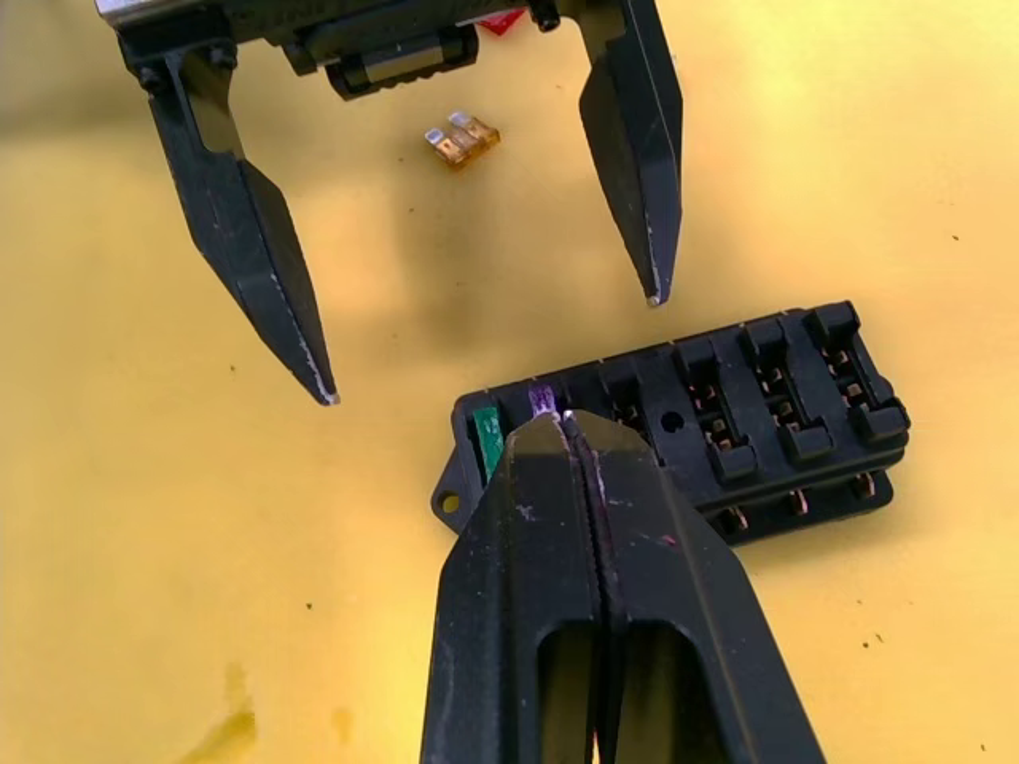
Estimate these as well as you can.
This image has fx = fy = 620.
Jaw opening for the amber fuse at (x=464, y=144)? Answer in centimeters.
1.7 cm.
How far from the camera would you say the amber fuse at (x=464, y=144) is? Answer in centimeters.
18.3 cm.
